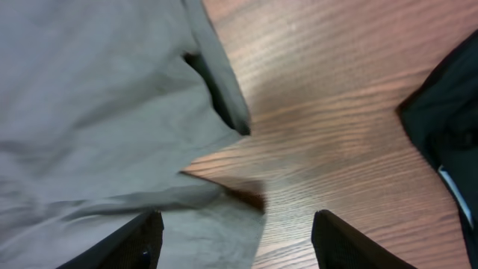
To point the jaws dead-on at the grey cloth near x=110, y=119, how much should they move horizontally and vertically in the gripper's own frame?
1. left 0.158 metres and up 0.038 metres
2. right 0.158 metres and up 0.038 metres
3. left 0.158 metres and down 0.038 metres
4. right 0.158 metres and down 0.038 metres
3
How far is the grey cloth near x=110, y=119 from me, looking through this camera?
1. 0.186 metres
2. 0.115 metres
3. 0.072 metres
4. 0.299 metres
4
